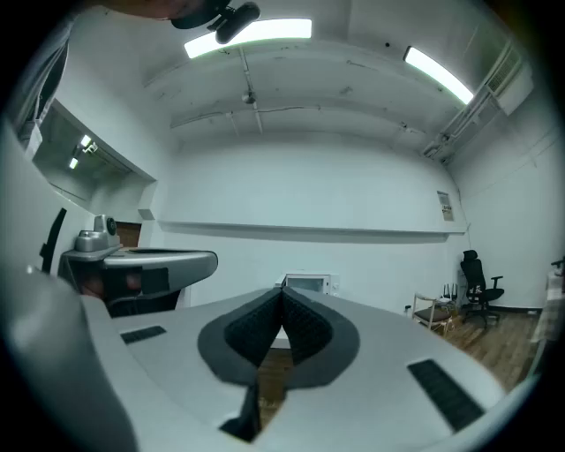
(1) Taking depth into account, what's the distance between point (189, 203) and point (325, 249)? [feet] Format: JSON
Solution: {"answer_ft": 6.1}
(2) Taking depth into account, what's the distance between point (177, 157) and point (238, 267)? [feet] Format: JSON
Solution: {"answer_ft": 7.1}
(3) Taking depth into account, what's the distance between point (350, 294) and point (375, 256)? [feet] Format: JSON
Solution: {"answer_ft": 1.8}
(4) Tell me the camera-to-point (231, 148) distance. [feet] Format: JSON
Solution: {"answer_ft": 5.8}
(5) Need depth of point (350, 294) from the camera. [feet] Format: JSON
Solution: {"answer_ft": 4.4}
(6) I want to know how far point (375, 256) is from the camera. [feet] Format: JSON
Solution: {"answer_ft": 4.6}
